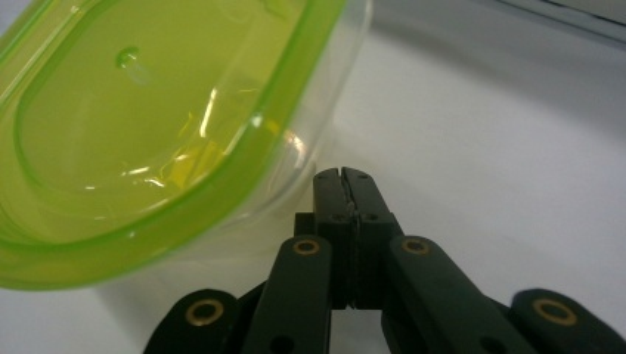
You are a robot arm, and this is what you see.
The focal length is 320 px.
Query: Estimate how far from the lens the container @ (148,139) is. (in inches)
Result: It's 5.3 in away.
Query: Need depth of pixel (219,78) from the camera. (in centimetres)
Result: 14.4 cm from the camera.
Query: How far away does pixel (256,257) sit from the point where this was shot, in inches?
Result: The depth is 3.8 in.
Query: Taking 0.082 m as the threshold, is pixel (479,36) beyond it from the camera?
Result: Yes
